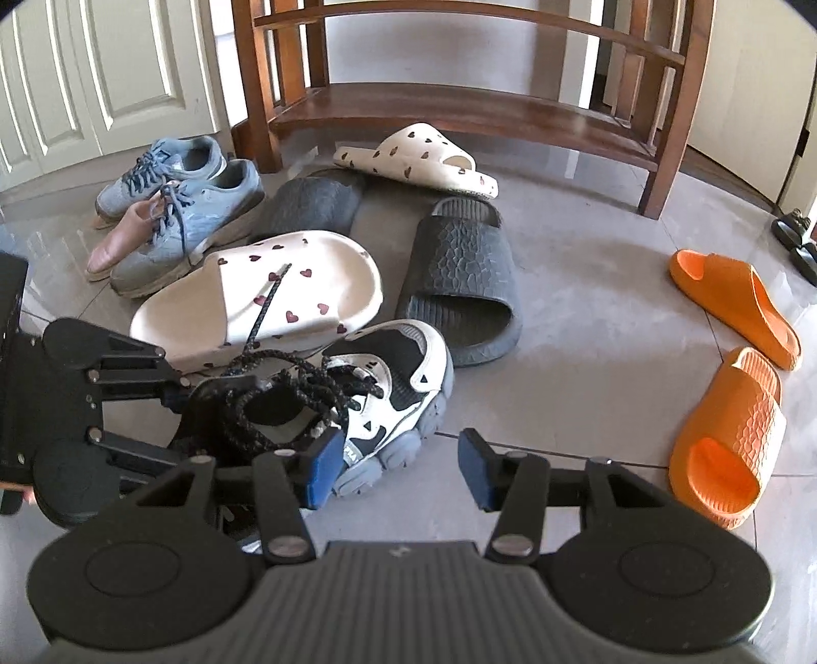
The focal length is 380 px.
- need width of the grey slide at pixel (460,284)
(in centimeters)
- roughly 10.4 cm
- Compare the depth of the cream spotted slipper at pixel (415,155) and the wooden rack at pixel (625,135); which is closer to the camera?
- the cream spotted slipper
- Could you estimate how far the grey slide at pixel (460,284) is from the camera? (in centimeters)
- roughly 31.3 cm
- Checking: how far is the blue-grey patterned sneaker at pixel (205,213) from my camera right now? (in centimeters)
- roughly 38.4 cm
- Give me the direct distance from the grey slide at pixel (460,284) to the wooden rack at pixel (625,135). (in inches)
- roughly 20.0 in
